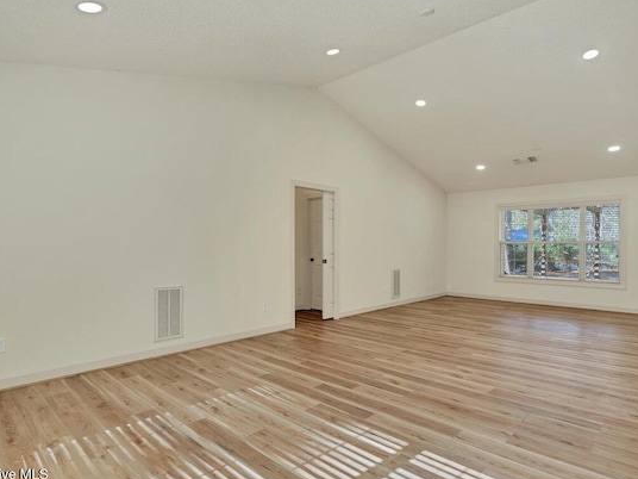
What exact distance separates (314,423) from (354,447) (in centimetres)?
39

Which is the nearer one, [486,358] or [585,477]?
[585,477]

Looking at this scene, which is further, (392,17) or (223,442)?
(392,17)

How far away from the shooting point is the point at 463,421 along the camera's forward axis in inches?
108

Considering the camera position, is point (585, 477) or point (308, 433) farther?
point (308, 433)

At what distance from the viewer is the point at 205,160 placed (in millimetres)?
4698

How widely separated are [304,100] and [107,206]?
306 centimetres

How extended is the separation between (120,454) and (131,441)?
0.49 ft

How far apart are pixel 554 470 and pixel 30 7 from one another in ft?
13.3

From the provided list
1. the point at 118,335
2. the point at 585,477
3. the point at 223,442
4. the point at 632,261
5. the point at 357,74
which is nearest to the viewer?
the point at 585,477

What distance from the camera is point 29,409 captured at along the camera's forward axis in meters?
2.98

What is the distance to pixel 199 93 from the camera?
4.64 meters

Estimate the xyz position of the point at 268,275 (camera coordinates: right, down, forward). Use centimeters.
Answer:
(-66, 48, 533)

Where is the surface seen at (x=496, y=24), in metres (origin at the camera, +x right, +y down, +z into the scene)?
(1.76, -2.13, 4.04)

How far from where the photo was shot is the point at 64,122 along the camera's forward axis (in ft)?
12.1

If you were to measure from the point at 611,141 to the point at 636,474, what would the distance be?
17.5 feet

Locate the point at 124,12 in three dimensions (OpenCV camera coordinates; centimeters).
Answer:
(-131, -152, 275)

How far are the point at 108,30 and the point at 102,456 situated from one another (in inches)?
113

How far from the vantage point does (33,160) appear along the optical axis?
11.6ft

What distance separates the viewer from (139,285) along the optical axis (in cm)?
417

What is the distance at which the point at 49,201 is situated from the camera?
142 inches

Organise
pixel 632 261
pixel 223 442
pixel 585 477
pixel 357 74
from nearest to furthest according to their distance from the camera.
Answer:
pixel 585 477 < pixel 223 442 < pixel 357 74 < pixel 632 261

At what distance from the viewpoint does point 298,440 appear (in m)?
2.50
